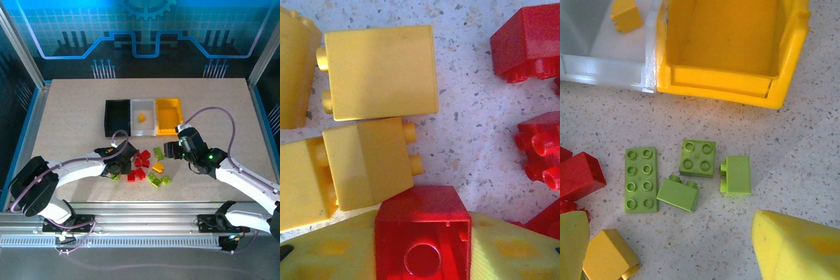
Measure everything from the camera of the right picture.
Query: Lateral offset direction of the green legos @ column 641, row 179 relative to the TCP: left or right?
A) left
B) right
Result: A
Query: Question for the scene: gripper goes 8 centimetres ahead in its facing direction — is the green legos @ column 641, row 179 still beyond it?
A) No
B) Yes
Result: B
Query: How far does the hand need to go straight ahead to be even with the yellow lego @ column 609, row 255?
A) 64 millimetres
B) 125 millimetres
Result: A
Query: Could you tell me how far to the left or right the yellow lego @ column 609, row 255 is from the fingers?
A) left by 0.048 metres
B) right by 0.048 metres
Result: A
